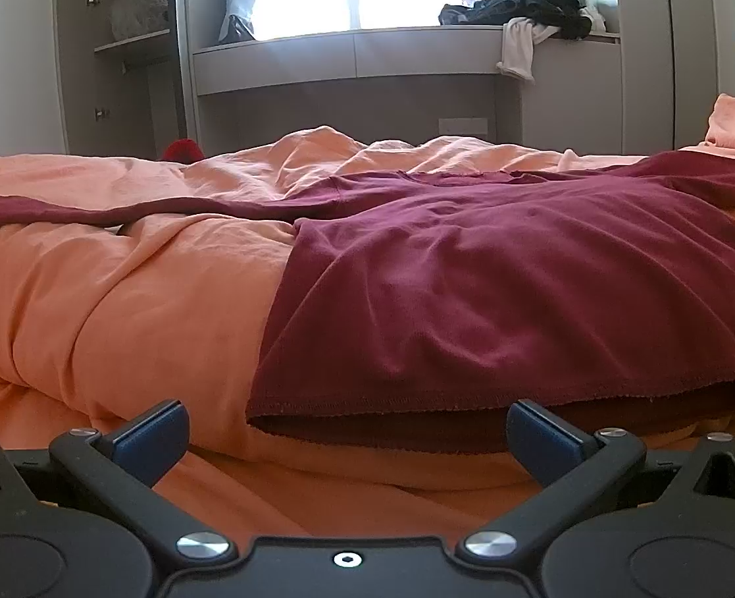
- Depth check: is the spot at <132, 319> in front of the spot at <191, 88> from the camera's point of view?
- yes
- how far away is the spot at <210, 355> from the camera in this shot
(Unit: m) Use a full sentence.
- Along the camera's viewing axis, the spot at <210, 355> is 0.315 m out.
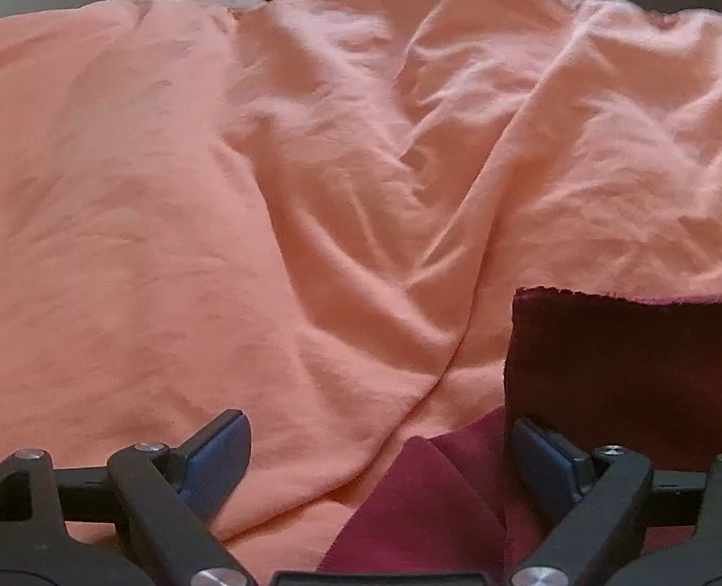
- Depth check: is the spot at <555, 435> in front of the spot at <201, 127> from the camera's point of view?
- yes
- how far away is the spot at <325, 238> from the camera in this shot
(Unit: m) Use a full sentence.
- Along the camera's viewing axis, the spot at <325, 238> is 0.257 m out.
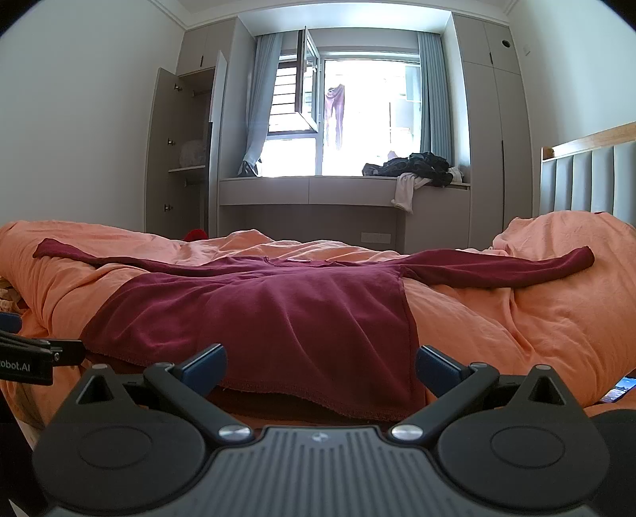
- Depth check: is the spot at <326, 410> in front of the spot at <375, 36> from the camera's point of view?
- yes
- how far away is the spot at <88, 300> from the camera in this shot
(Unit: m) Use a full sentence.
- Along the camera's viewing axis, the spot at <88, 300> is 0.348 m out.
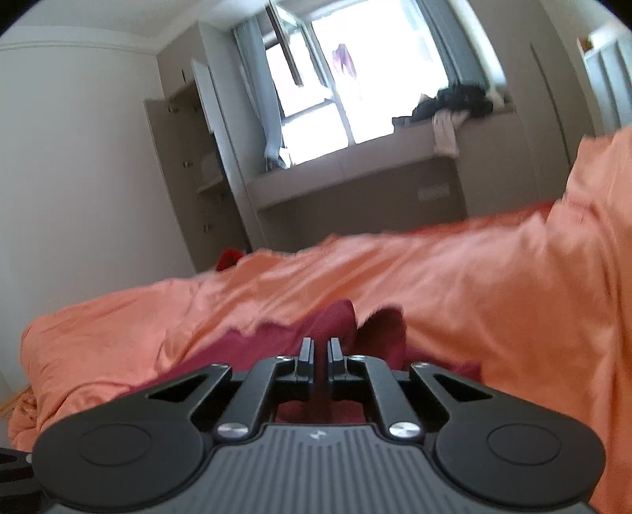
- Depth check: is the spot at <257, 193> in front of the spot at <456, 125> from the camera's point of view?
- no
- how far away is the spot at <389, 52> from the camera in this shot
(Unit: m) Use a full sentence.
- Along the camera's viewing axis, the spot at <389, 52> is 2.004 m out.
